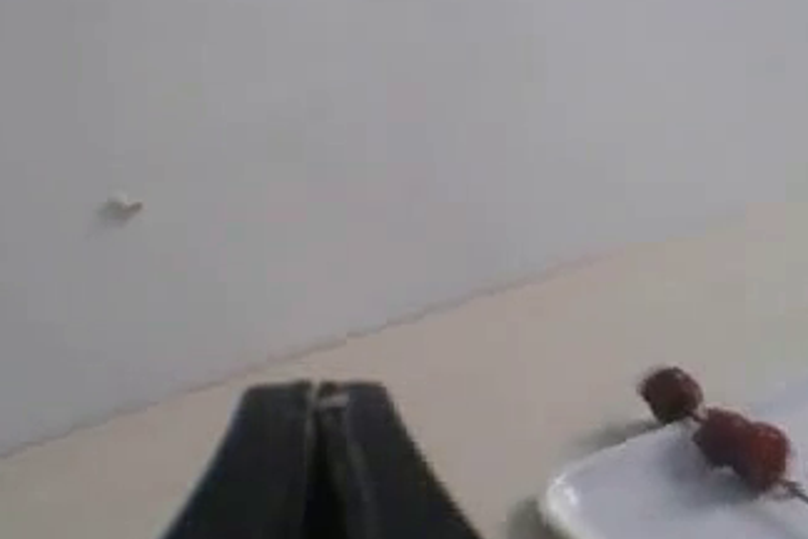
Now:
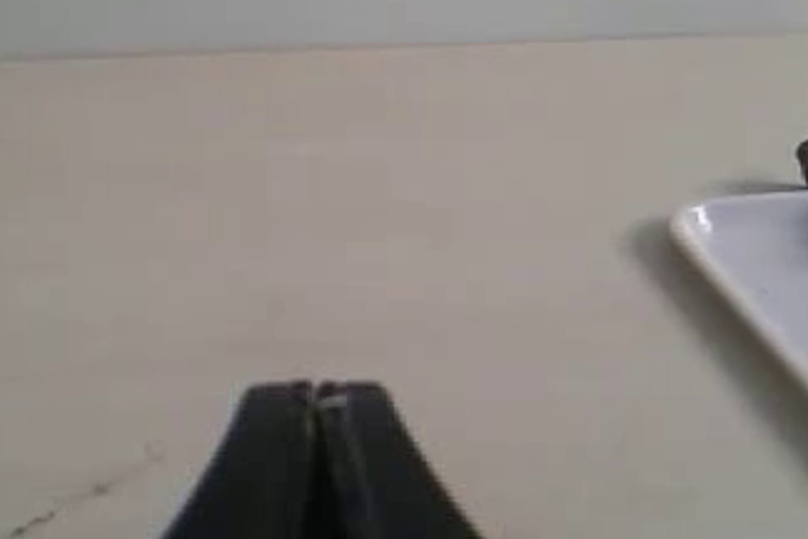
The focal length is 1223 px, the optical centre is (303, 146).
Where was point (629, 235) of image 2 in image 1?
[504, 524]
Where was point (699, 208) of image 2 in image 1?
[562, 478]
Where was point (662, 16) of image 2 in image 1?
[492, 270]
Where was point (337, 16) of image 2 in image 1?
[186, 355]
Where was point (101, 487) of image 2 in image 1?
out of view
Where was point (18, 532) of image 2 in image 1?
out of view
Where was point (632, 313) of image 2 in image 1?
out of view
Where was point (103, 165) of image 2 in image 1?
out of view
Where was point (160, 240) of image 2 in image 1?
out of view
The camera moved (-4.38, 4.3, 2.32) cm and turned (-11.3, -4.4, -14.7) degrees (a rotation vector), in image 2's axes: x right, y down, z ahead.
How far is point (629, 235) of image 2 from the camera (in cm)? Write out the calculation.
Same point in image 1: (504, 524)
Lens distortion: small
Corrected for the turn = (504, 524) rotated by (11.3, 4.4, 14.7) degrees = (520, 326)
Parallax in x = 520 - 629 = -109 px
Pixels from centre = 520 - 303 = 217 px
Depth = (focal length * move right - pixels from centre * move ahead) / parallax = (1223 * (-4.38) - 217 * 2.32) / (-109) = (-5356.74 - 503.44) / (-109) = -5860.18 / (-109) = 53.8 cm
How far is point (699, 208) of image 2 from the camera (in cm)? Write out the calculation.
Same point in image 1: (562, 478)
Lens distortion: small
Corrected for the turn = (562, 478) rotated by (11.3, 4.4, 14.7) degrees = (588, 300)
Parallax in x = 588 - 699 = -111 px
Pixels from centre = 588 - 303 = 285 px
Depth = (focal length * move right - pixels from centre * move ahead) / parallax = (1223 * (-4.38) - 285 * 2.32) / (-111) = (-5356.74 - 661.2) / (-111) = -6017.94 / (-111) = 54.2 cm
